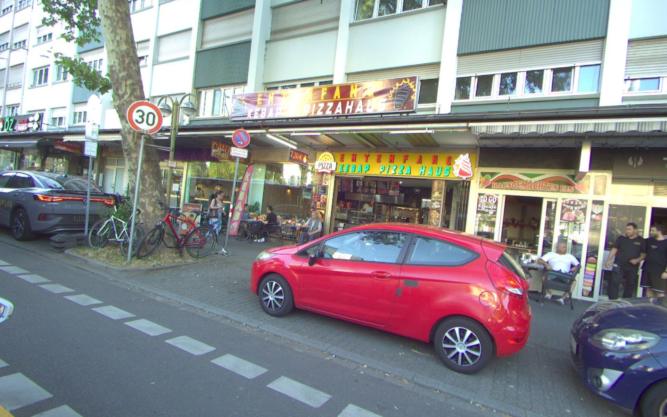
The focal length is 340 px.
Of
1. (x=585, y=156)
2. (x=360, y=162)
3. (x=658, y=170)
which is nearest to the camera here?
(x=585, y=156)

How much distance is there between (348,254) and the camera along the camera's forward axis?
460 centimetres

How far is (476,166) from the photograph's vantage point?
9016 millimetres

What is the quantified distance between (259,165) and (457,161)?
24.6ft

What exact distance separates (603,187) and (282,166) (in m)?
10.4

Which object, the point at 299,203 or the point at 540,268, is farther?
the point at 299,203

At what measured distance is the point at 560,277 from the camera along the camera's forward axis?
22.7 ft

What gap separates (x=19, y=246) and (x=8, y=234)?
192cm

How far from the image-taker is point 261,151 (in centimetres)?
1281

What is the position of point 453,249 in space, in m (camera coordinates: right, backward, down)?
(1.38, -3.98, 0.35)

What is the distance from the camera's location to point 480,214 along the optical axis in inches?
357

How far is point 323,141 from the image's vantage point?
1081cm

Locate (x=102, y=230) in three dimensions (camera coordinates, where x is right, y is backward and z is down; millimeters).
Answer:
(-4984, -7354, 263)

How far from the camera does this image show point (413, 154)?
9854 millimetres

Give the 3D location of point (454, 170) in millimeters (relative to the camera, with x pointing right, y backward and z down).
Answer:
(3228, -9273, -1233)

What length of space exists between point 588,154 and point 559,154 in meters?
1.50

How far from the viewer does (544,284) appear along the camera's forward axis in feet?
24.5

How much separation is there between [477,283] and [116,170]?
64.4 ft

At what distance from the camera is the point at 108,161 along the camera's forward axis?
18.4 m

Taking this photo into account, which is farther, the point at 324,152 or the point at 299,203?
the point at 299,203

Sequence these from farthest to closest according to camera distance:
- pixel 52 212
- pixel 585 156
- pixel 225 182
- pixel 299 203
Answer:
pixel 225 182 → pixel 299 203 → pixel 52 212 → pixel 585 156

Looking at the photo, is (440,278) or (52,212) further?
(52,212)

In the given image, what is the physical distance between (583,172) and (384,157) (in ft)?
16.3
